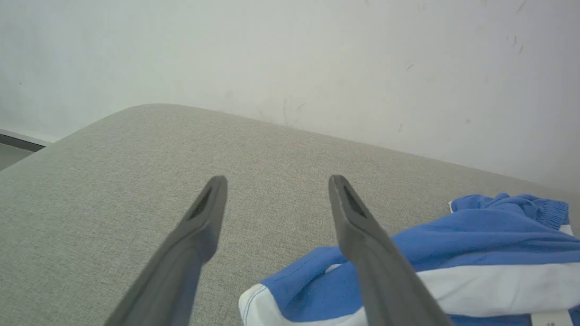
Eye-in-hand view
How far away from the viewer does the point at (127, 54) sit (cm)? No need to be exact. Roughly 63 cm from the viewpoint.
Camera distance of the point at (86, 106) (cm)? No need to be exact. Somewhere near 75 cm.
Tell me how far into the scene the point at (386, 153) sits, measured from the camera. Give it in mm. I'd say 433 mm.
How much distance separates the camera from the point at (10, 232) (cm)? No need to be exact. 22 cm, roughly.
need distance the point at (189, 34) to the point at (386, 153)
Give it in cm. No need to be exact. It comes to 50 cm.
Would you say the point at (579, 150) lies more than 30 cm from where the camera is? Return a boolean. true
